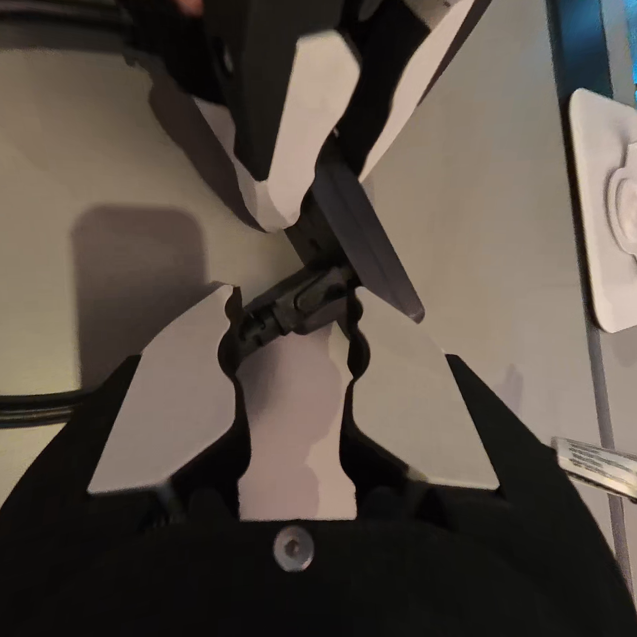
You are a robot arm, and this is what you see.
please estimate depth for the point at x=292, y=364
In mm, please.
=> 167 mm
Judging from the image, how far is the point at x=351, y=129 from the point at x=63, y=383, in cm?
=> 14.4 cm
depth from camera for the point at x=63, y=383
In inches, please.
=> 4.7 in
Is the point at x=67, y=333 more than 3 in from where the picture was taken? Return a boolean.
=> true
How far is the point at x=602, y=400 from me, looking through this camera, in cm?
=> 32.6 cm
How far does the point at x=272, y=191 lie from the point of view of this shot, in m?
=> 0.110 m
